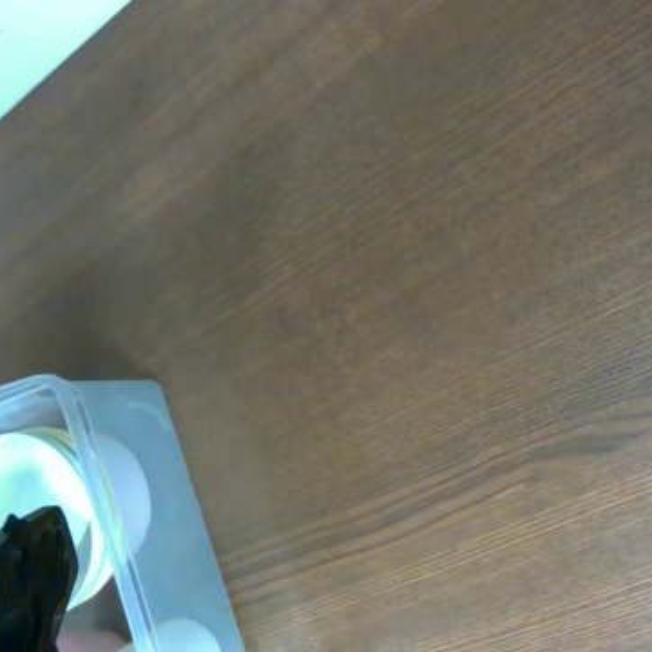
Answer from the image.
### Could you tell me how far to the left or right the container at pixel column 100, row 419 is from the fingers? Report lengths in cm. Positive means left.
15.1

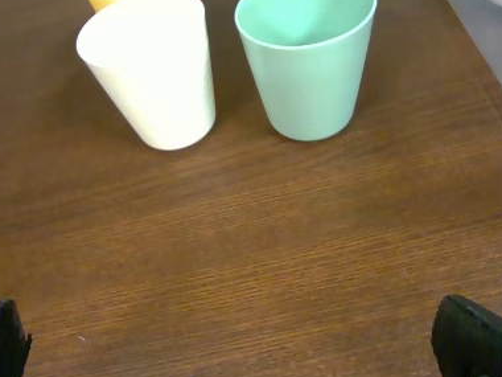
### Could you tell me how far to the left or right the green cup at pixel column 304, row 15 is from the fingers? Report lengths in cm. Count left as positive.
-4.5

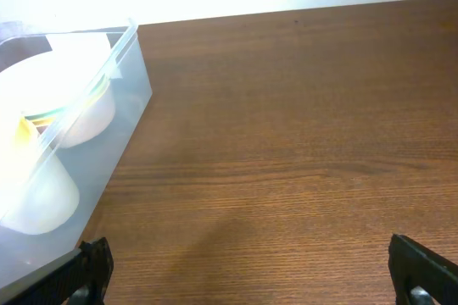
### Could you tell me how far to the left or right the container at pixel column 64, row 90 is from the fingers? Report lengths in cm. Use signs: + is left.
20.8

